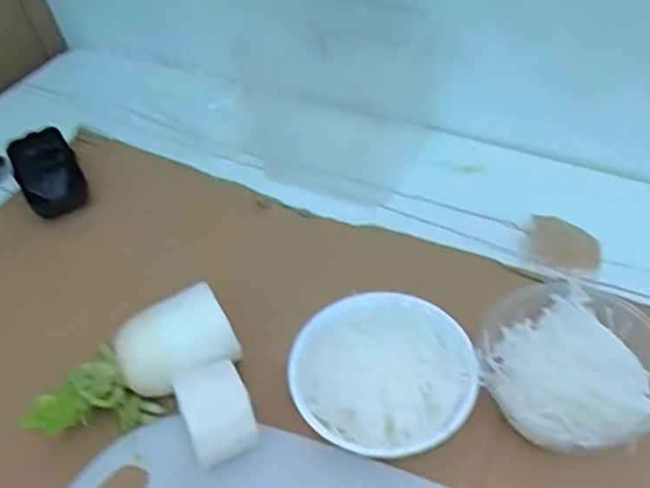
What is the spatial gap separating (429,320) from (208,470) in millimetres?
166

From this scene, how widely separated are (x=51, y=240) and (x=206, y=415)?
26.0 cm

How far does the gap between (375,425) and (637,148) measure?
0.381 metres

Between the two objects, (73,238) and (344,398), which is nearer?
(344,398)

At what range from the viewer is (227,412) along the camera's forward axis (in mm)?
401

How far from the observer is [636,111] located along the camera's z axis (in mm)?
595

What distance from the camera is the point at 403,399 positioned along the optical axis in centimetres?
39.3

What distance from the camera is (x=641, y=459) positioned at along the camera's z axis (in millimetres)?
407

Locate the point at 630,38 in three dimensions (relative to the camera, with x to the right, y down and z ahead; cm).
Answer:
(26.8, -18.0, 58.5)

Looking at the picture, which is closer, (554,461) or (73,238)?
(554,461)

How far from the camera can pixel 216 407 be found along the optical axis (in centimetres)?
40.3

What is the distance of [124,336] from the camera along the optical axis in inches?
17.60

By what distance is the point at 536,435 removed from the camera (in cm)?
39.5

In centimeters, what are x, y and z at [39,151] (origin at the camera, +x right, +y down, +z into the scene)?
(-26.3, -8.5, 62.1)

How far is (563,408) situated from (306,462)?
15.5 centimetres

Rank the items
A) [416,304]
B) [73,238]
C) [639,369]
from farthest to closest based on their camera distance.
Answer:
[73,238]
[416,304]
[639,369]

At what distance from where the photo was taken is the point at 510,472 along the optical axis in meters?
0.404

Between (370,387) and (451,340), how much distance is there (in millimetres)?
68

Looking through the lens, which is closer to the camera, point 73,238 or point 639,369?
point 639,369

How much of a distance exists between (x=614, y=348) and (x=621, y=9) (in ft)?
1.129

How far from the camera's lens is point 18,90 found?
0.747 meters

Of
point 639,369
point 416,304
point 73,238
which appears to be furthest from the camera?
point 73,238

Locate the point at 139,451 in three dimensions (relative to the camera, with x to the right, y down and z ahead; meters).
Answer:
(-0.118, 0.133, 0.430)
